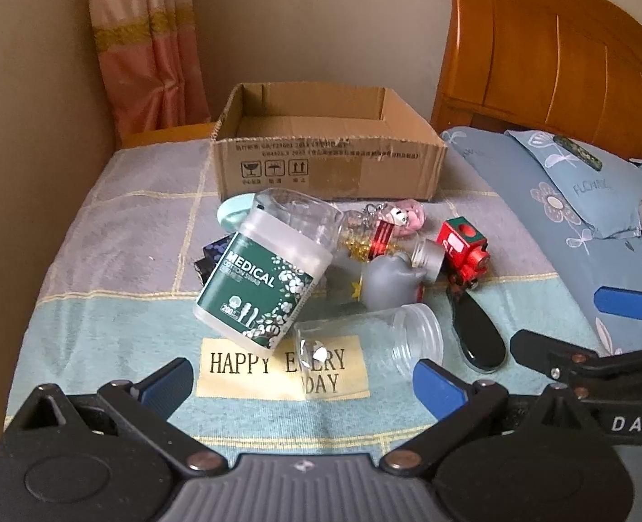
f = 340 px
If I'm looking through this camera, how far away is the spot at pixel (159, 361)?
22.5 cm
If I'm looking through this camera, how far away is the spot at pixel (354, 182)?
36.4 cm
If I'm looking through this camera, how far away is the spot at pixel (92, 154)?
63.0 cm
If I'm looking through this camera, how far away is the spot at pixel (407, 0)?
77.2 cm
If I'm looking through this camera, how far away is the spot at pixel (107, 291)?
26.2 cm
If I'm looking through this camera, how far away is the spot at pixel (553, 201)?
65.4 cm
